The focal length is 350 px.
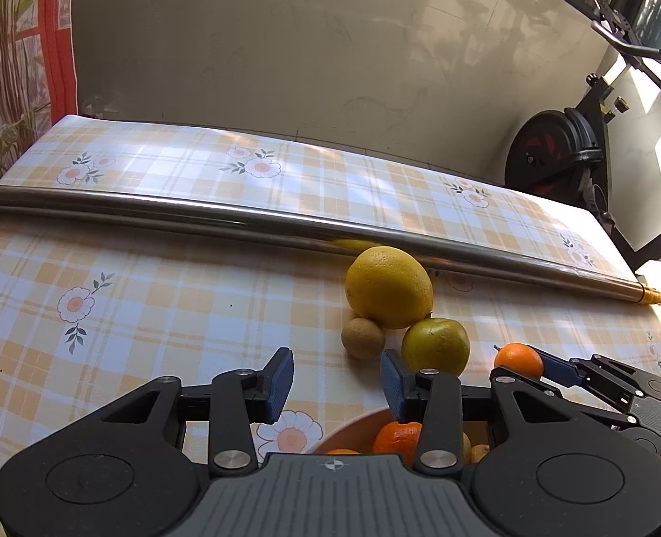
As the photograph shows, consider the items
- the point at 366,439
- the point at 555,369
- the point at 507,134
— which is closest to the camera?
the point at 366,439

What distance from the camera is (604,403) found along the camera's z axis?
0.243 metres

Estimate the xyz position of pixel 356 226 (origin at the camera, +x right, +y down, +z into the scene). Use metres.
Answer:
(0.021, -0.034, 0.280)

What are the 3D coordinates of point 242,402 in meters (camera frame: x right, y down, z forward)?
(-0.023, 0.034, 0.083)

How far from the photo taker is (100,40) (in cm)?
96.3

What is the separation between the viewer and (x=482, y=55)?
1107 mm

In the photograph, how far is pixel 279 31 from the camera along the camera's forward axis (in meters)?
1.059

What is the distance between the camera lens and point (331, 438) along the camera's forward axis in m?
0.166

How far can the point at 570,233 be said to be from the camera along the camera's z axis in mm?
441

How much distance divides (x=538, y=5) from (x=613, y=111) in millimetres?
552

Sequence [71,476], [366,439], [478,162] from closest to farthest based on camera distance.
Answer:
[71,476]
[366,439]
[478,162]

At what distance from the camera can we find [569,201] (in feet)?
3.166

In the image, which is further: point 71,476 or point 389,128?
point 389,128

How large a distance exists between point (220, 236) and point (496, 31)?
1.386 meters

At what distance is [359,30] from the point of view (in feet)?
3.494

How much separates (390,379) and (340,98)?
1.354m

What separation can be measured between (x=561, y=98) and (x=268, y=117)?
1.315 meters

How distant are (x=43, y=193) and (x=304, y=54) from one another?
1.173 metres

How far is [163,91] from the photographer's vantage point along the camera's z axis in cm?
118.6

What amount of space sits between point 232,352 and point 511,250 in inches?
12.59

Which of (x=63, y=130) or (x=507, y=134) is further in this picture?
(x=507, y=134)

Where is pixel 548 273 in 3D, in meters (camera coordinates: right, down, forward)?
(0.229, 0.004, 0.316)
